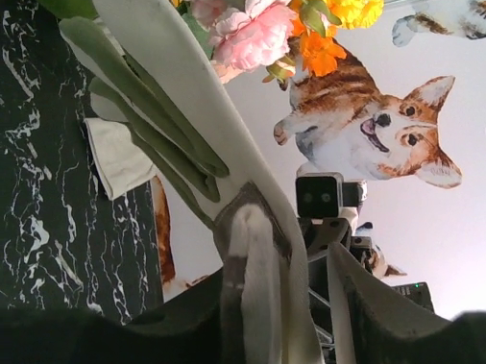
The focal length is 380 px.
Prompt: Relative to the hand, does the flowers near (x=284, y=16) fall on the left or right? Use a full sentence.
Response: The side of the gripper that the flowers near (x=284, y=16) is on is the left.

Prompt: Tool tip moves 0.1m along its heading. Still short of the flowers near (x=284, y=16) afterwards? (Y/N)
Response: Y

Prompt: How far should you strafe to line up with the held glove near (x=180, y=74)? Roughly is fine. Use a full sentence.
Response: The sideways correction needed to align the end effector with the held glove near (x=180, y=74) is 0.03m to the left.

